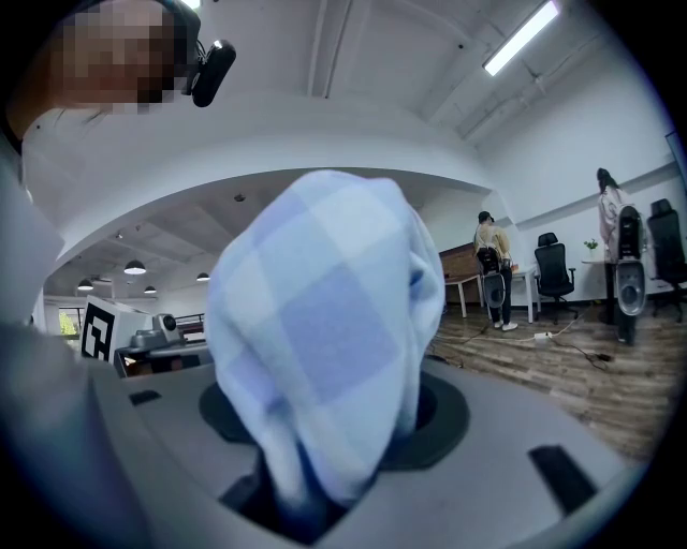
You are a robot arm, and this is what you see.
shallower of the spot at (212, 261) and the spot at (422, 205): the spot at (422, 205)
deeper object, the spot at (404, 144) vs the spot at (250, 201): the spot at (250, 201)
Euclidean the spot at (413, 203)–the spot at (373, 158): 9.5 ft
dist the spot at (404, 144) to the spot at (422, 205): 8.0 ft
